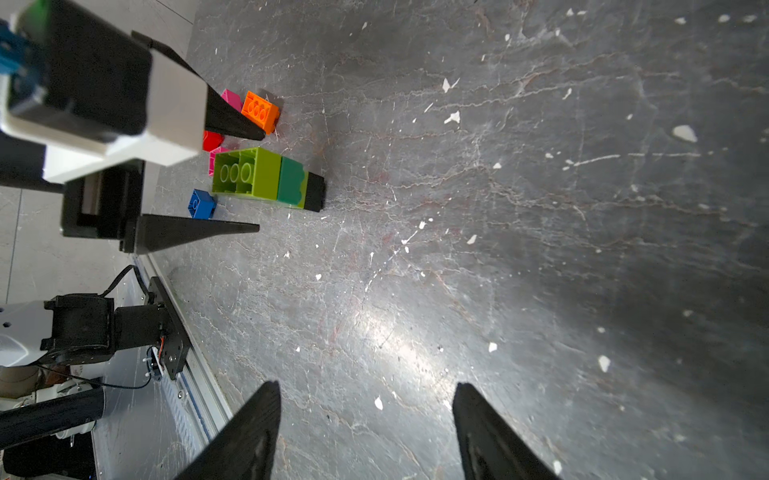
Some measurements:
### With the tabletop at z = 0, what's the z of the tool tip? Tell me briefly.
The drop is 3.8 inches.

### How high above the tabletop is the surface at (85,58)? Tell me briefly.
Its height is 6.6 inches.

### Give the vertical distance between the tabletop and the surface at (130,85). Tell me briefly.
Its height is 6.2 inches.

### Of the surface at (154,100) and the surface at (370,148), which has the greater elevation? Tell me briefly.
It's the surface at (154,100).

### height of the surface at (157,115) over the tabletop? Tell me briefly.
Its height is 5.9 inches.

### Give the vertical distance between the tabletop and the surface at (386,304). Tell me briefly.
It's 0.0 inches up.

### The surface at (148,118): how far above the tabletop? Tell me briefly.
Its height is 6.0 inches.

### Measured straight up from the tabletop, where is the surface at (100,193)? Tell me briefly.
Its height is 5.9 inches.

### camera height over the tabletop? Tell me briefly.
The camera is at 7.0 inches.

